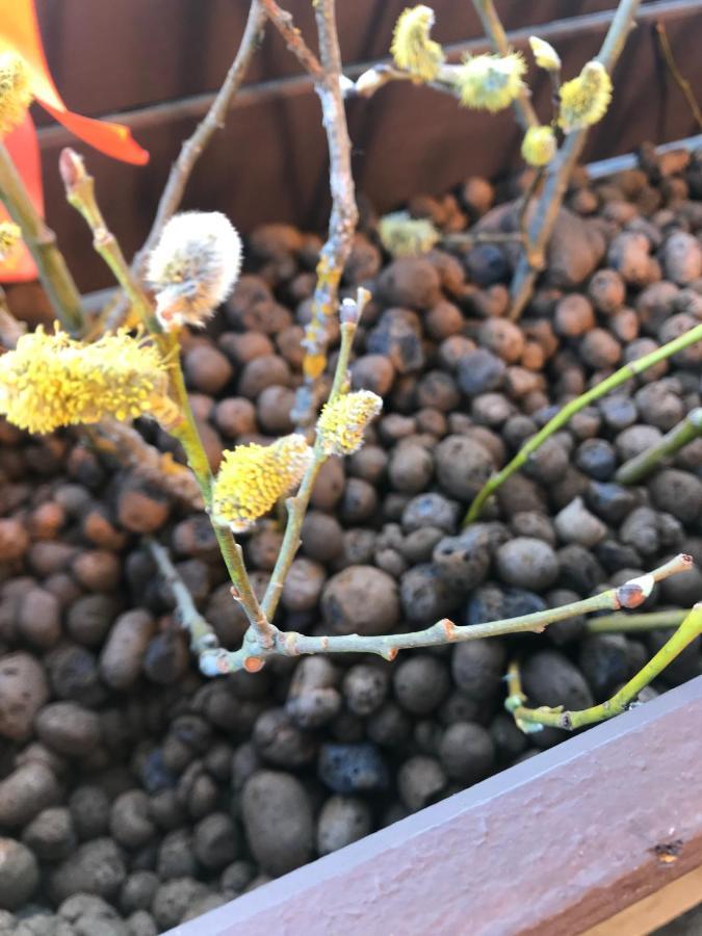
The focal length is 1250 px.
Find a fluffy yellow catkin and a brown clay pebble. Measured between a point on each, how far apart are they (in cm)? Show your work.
Fluffy yellow catkin: pixel (193, 267), depth ≈ 18.8 cm
Brown clay pebble: pixel (278, 821), depth ≈ 29.4 cm
Offset in the image plane ≈ 11.3 cm
Depth offset = 29.4 - 18.8 = 10.6 cm
Distance = √(offset in the image plane² + depth offset²) = √(11.3² + 10.6²) = 15.5 cm
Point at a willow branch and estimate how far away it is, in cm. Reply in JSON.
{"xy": [176, 374], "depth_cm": 20.4}
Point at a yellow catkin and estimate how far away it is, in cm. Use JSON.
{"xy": [257, 479], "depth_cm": 20.2}
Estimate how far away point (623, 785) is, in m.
0.228
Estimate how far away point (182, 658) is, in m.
0.314
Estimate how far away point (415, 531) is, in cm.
32.9
